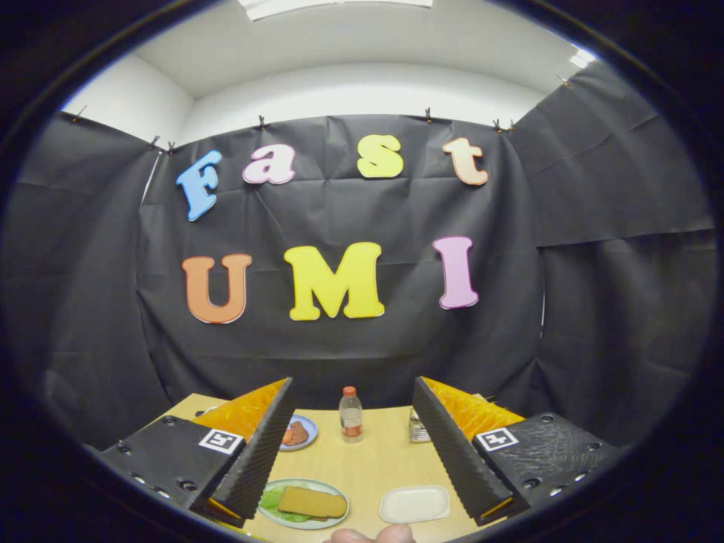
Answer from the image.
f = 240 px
What depth would a depth sensor at the camera report for the spot at pixel x=260, y=197 (millimeters)? Just the number.
Answer: 873
Camera distance of the spot at pixel x=204, y=335 (millimeters)? Just the number.
Answer: 812
Taking 470 mm as the threshold, is the spot at pixel x=360, y=379 beyond it from the camera?
Answer: Yep.
